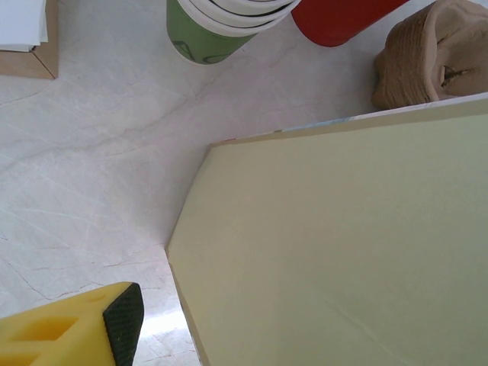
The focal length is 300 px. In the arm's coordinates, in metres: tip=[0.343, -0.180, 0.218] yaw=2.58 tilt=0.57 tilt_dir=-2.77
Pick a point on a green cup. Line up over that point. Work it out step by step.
Green cup: at (203, 41)
Where the gripper would land: (165, 221)
Offset right in the picture ≈ 0.020 m
Offset up in the picture ≈ 0.137 m
Picture right, in the arm's axes = (cos(yaw), sin(yaw)) = (cos(2.58), sin(2.58)) = (-0.846, 0.533)
Picture up, in the arm's axes = (-sin(yaw), cos(yaw)) = (-0.533, -0.846)
Move = offset right × picture right + offset up × picture up = 0.020 × (-0.846, 0.533) + 0.137 × (-0.533, -0.846) = (-0.090, -0.105) m
Goal = tip + move = (0.343, -0.180) + (-0.090, -0.105) = (0.253, -0.285) m
Length of the move = √((-0.090)² + (-0.105)²) = 0.138 m
Already lined up (within 0.02 m)? 0.138 ≥ 0.02, so no
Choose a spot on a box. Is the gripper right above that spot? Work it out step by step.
Box: at (40, 62)
Where the gripper would land: (165, 221)
Offset right in the picture ≈ -0.089 m
Offset up in the picture ≈ 0.121 m
Picture right, in the arm's axes = (cos(yaw), sin(yaw)) = (cos(2.58), sin(2.58)) = (-0.846, 0.533)
Picture up, in the arm's axes = (-sin(yaw), cos(yaw)) = (-0.533, -0.846)
Move = offset right × picture right + offset up × picture up = -0.089 × (-0.846, 0.533) + 0.121 × (-0.533, -0.846) = (0.011, -0.150) m
Goal = tip + move = (0.343, -0.180) + (0.011, -0.150) = (0.354, -0.330) m
Length of the move = √(0.011² + (-0.150)²) = 0.150 m
Lined up (within 0.02 m)? 0.150 ≥ 0.02, so no
